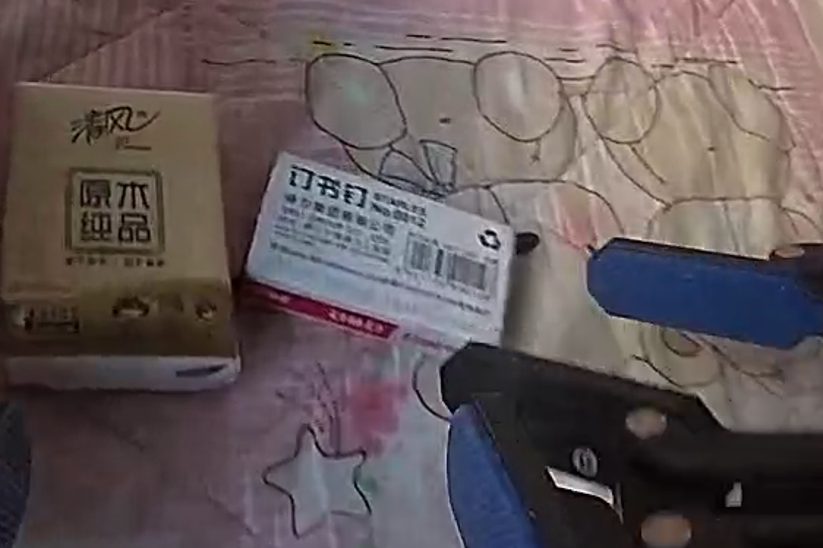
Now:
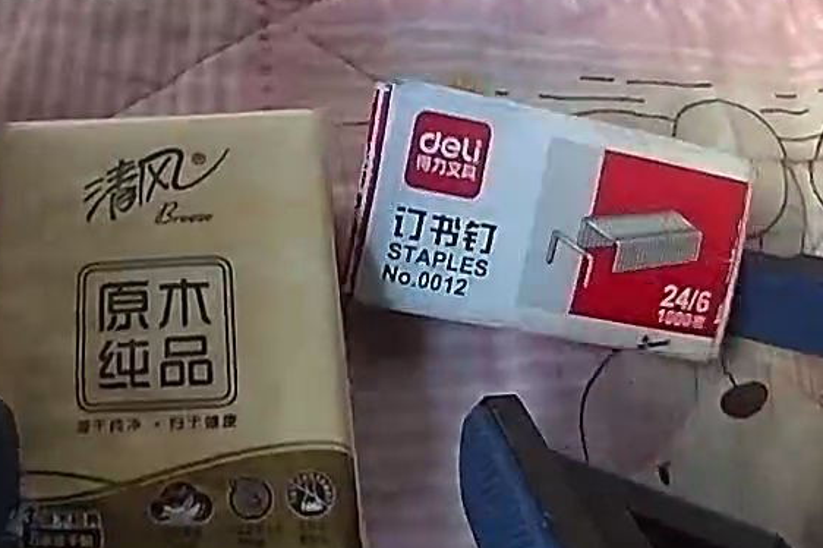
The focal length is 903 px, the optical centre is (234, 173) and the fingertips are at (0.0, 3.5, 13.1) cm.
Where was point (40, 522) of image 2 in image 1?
[39, 317]
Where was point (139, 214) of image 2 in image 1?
[105, 142]
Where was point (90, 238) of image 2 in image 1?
[73, 152]
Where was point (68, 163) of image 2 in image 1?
[59, 107]
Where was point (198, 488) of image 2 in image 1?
[141, 299]
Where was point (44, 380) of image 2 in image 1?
[44, 230]
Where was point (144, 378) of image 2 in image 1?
[108, 235]
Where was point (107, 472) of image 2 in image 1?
[84, 287]
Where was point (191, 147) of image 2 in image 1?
[137, 107]
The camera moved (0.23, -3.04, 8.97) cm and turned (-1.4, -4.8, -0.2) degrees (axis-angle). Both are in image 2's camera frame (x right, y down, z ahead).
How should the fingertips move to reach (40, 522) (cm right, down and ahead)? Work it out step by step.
In image 1: (39, 317)
Lens distortion: too large to triangulate
Depth by eye: about 11.1 cm
Right of the camera: about -2.6 cm
Down from the camera: about 4.6 cm
From the fingertips = (right, down, depth) - fingertips = (-2.6, 4.6, 11.1) - (0.0, 3.5, 13.1) = (-2.6, 1.1, -2.0) cm
Between the fingers? maybe
